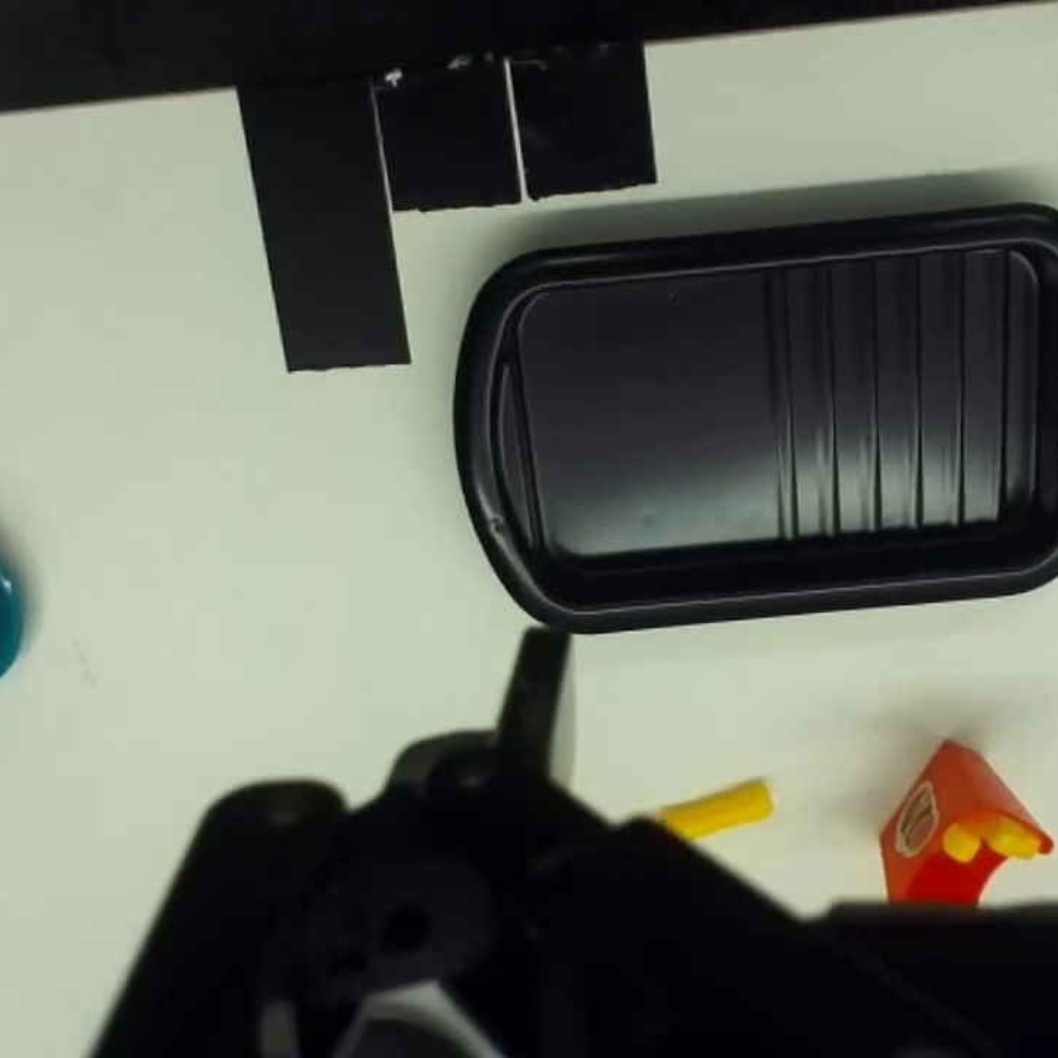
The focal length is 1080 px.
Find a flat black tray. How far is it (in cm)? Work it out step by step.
Pixel: (782, 418)
Edge pixels: (774, 228), (810, 613)
Apparent span = sqrt((810 - 774)^2 + (613 - 228)^2) = 387 px
Actual span ≈ 15.4 cm
Distance from the camera = focal length * actual span / apparent span = 1080 * 15.4 / 387 = 43.0 cm
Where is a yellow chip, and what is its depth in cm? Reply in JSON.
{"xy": [719, 810], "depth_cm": 50.2}
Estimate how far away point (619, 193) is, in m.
0.41
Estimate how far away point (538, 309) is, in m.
0.42
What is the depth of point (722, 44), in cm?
39.8
